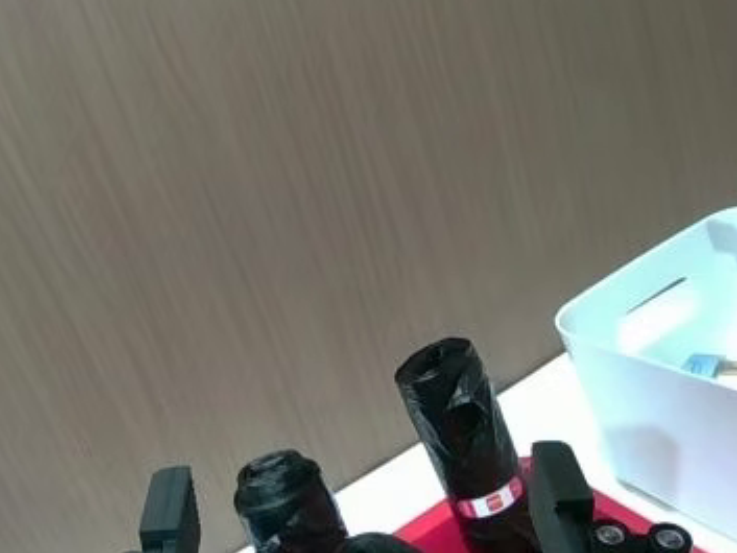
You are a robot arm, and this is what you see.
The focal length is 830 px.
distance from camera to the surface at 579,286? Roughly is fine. roughly 70 centimeters
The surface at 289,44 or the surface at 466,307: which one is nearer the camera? the surface at 289,44
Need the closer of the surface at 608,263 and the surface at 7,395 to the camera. the surface at 7,395
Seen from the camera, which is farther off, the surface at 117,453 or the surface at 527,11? the surface at 527,11
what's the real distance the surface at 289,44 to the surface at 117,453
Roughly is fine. roughly 29 centimeters
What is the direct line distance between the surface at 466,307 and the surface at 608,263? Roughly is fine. roughly 15 centimeters
